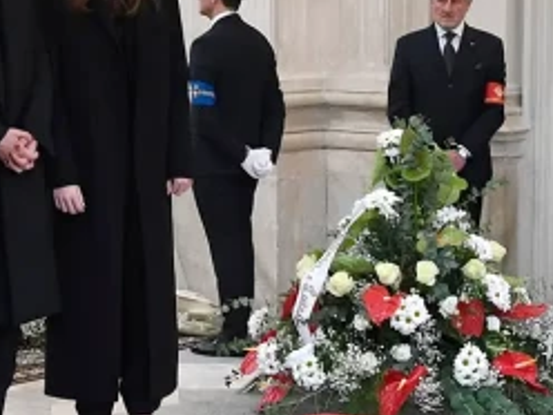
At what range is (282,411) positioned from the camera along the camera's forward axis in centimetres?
633

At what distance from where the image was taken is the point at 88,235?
5.47 metres

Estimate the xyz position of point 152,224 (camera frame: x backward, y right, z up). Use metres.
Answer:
(-5.54, -0.40, -0.05)

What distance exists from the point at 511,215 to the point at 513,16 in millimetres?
1008

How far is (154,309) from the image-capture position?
5.54 meters

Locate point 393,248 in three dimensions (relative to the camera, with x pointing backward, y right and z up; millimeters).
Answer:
(-6233, 428, -150)

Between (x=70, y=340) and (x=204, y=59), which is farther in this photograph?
(x=204, y=59)

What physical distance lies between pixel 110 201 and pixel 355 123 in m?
3.47

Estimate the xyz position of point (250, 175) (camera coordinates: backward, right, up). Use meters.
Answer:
(-7.40, -0.11, 0.14)

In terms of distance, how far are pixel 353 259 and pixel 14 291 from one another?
4.77ft

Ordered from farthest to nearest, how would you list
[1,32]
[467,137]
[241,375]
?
[467,137]
[241,375]
[1,32]

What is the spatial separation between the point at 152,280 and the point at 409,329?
3.24 feet

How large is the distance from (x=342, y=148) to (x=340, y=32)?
606 millimetres

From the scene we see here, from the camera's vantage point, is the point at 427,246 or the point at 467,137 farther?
the point at 467,137

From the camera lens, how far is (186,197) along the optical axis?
8846mm

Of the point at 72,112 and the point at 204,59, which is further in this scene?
the point at 204,59

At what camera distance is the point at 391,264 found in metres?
6.11

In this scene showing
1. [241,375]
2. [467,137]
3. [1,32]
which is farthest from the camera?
[467,137]

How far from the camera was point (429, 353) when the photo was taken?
20.0 ft

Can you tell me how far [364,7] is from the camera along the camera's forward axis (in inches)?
344

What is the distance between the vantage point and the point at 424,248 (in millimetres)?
6126

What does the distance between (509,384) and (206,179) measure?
185cm

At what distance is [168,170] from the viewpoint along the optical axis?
562cm
